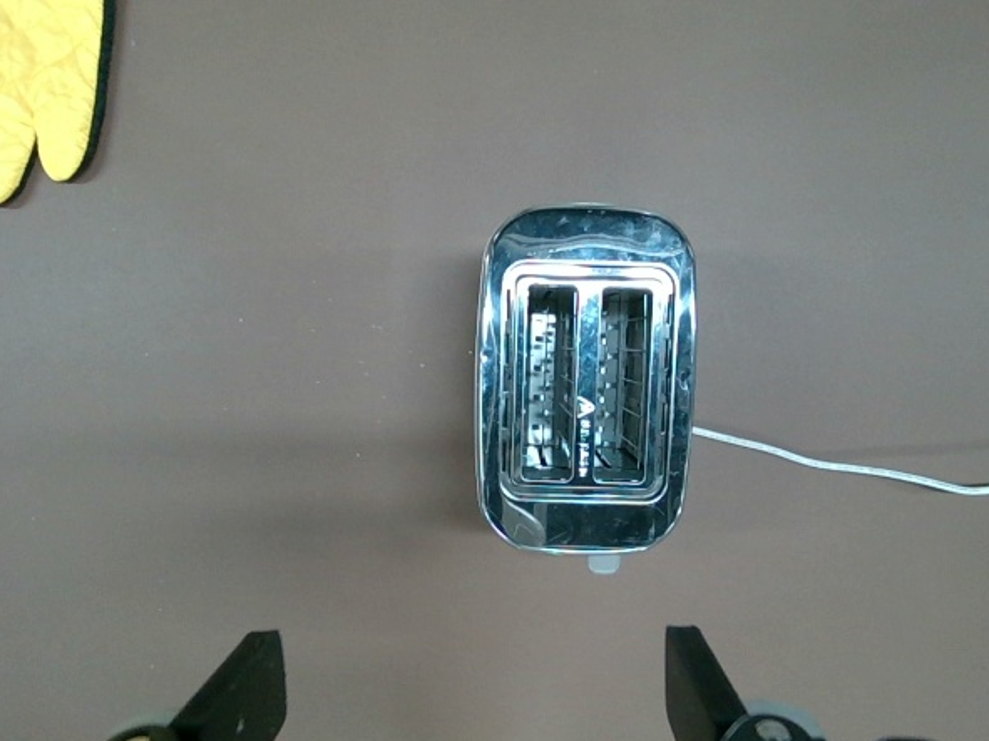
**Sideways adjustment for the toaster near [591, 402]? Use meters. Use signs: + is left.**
-0.07

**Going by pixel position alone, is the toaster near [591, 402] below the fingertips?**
no

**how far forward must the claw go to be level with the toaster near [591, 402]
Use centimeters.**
32

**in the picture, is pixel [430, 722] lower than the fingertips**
yes

